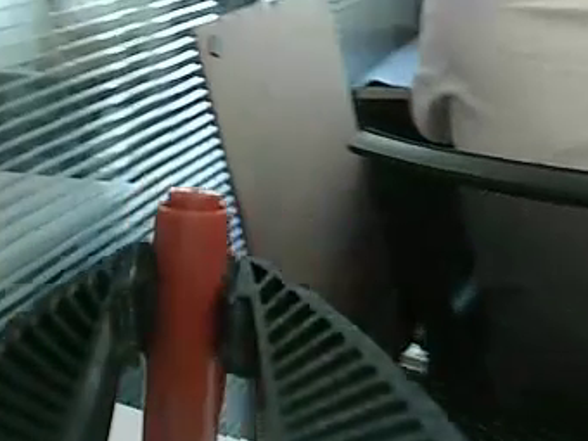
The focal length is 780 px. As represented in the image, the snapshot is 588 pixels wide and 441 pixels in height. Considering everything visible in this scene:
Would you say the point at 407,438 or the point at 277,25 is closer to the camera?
the point at 407,438

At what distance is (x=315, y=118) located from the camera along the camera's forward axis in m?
1.332

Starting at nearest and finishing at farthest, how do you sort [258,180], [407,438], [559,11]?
[407,438]
[559,11]
[258,180]

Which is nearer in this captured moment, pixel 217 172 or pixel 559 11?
pixel 559 11

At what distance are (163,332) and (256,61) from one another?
1.090 meters

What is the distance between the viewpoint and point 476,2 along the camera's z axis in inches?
31.77

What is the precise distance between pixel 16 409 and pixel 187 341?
43 mm

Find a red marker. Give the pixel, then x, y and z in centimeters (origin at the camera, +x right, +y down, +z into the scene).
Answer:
(189, 336), at (-1.8, 2.0, 13.4)

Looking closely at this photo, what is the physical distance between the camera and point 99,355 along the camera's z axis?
0.104 m

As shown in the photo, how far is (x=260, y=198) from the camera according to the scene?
121.4 cm

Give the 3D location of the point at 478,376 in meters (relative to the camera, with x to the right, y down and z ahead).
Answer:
(0.201, 0.170, 0.909)

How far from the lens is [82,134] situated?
977 mm

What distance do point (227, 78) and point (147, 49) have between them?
5.01 inches

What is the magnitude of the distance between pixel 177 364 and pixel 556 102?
70.0 centimetres

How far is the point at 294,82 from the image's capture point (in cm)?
127.6

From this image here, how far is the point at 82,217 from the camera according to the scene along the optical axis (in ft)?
3.232

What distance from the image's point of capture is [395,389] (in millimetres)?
100

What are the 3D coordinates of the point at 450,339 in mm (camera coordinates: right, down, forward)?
(169, 129, 892)
